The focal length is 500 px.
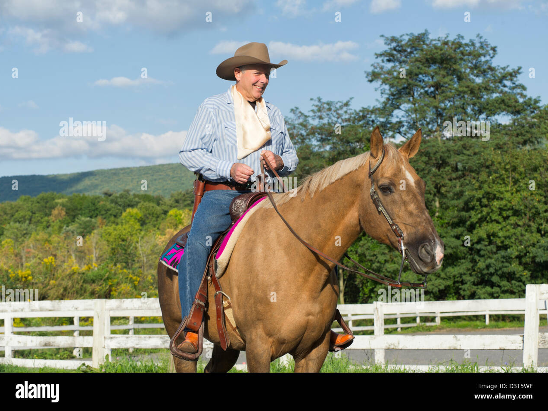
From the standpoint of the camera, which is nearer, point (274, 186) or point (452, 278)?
point (274, 186)

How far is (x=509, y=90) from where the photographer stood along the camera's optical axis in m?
35.9

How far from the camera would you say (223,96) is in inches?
182

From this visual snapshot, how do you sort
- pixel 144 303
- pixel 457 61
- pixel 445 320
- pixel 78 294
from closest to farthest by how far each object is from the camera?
pixel 144 303
pixel 78 294
pixel 445 320
pixel 457 61

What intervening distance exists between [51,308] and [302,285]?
364 inches

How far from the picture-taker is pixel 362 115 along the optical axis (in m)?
35.6

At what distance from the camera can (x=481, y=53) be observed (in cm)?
3631

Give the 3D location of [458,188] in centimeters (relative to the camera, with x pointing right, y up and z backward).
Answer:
(1204, 111, -3238)

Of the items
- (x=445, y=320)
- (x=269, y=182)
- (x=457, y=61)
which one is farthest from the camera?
(x=457, y=61)

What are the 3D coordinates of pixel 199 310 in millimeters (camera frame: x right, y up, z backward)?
(-610, -864, -4062)

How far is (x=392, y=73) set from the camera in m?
35.3

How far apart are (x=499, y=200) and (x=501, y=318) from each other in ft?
26.3

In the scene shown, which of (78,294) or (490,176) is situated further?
(490,176)

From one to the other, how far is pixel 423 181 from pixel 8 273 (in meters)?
16.8

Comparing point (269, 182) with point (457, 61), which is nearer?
point (269, 182)

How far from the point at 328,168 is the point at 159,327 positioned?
12.7 metres

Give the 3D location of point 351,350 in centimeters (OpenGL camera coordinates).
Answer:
(260, -489, -1666)

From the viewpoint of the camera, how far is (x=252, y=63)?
177 inches

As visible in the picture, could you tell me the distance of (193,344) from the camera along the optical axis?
4.01m

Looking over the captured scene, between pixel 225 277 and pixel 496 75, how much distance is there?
37.2 meters

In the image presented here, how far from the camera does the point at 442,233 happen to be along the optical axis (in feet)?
106

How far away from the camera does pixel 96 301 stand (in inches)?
399

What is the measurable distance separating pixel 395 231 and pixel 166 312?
111 inches
